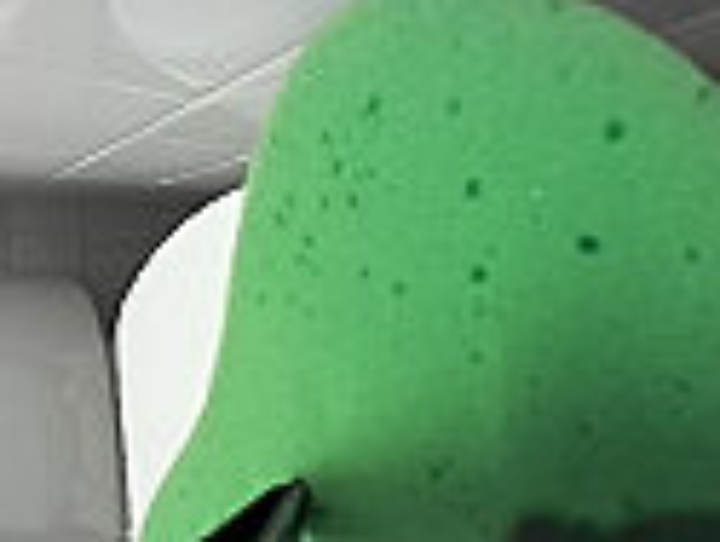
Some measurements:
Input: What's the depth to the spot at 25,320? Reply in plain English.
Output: The camera is separated from the spot at 25,320 by 464mm.
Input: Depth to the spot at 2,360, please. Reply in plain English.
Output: The distance between the lens and the spot at 2,360 is 440mm.
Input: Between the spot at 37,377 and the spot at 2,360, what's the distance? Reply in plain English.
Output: The Euclidean distance from the spot at 37,377 to the spot at 2,360 measures 30mm.
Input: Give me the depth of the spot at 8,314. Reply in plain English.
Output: Looking through the camera, the spot at 8,314 is about 459mm away.
